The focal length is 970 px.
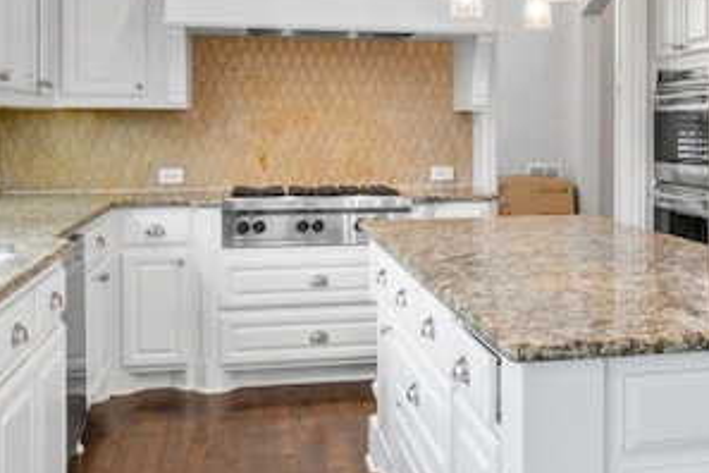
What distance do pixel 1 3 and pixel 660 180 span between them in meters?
3.27

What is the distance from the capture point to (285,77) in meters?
5.01

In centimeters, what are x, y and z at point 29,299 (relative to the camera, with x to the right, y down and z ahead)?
(-83, 15, 267)

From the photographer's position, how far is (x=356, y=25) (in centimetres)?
451

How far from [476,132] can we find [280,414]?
178 centimetres

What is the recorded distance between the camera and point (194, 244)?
450cm

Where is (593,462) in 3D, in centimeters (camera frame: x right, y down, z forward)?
(41, 38, 166)

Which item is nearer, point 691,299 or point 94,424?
point 691,299

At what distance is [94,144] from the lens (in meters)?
4.90

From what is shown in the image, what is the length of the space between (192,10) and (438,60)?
1.37 m

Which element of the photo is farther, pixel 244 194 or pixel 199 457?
pixel 244 194

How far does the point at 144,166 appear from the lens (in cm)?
495

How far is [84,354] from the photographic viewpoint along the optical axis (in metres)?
3.74

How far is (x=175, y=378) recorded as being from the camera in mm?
4655

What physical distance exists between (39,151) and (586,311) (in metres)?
3.66

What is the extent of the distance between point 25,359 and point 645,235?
5.83 ft

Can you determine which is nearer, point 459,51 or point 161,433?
point 161,433

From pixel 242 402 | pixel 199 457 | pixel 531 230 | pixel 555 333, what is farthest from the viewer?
pixel 242 402

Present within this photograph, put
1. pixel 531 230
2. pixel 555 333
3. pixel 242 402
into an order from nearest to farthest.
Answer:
pixel 555 333 → pixel 531 230 → pixel 242 402

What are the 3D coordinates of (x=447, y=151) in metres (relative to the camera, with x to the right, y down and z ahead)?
(0.50, -0.45, 5.15)

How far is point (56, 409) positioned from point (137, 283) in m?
1.49

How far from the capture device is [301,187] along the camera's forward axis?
4.89 m

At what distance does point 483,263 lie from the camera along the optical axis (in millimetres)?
2365
